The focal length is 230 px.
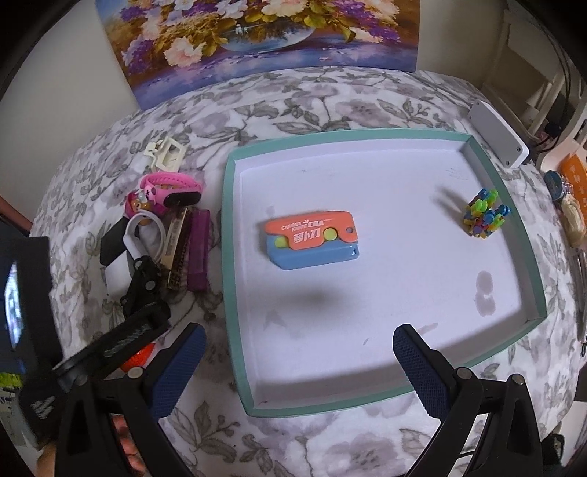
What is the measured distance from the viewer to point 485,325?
0.150m

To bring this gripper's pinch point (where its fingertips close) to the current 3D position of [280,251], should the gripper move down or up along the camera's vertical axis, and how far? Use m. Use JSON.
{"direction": "up", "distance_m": 0.042}

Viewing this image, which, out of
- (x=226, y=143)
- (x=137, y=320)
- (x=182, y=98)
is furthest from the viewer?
(x=182, y=98)

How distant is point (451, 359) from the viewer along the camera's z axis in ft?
0.480

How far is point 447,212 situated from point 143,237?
335mm

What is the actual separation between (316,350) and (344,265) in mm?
73

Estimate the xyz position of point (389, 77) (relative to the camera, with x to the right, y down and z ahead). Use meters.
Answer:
(0.167, -0.329, 0.284)

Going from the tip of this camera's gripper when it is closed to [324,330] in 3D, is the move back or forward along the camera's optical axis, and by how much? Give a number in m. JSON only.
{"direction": "forward", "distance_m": 0.039}

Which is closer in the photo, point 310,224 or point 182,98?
point 310,224

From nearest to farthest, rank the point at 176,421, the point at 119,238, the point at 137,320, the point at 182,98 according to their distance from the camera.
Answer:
the point at 137,320 < the point at 176,421 < the point at 119,238 < the point at 182,98

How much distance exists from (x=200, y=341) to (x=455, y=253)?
21.6 cm

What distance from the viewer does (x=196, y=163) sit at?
0.243m

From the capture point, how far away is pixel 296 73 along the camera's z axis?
0.992 feet

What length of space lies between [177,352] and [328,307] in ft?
0.398

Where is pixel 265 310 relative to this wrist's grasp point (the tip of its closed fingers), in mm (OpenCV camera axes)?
(-27, 6, 49)

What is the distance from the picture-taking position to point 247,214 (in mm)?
209

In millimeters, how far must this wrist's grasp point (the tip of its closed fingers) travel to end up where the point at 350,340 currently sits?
59

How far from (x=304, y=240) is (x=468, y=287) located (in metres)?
0.158

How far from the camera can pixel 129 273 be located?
0.177 m

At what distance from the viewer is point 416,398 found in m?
0.142

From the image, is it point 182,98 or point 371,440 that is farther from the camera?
point 182,98

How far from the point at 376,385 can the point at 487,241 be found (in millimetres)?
183

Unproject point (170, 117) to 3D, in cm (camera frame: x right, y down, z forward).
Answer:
(-23.2, -25.7, 30.4)

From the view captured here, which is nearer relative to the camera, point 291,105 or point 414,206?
point 414,206

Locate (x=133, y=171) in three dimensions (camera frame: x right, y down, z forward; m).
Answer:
(-0.247, -0.132, 0.255)

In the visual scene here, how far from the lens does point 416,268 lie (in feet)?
0.576

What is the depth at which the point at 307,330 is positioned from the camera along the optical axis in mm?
170
